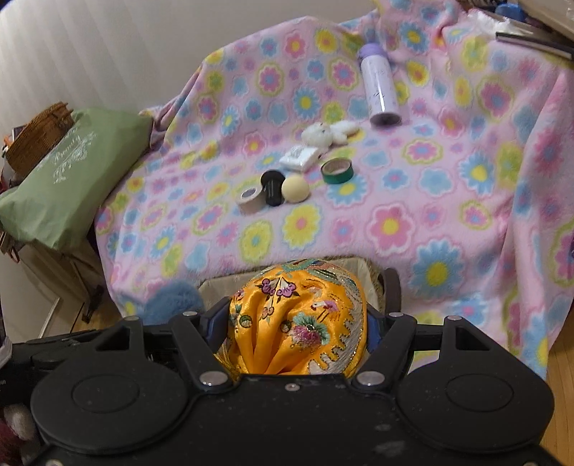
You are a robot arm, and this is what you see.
the point at x=250, y=251 further from lens than the orange embroidered cloth pouch
Yes
From where this photo was taken, how far away is the point at x=169, y=65?
57.0 cm
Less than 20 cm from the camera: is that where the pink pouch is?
Not found
Estimate depth: the point at x=184, y=242.
41.7 cm
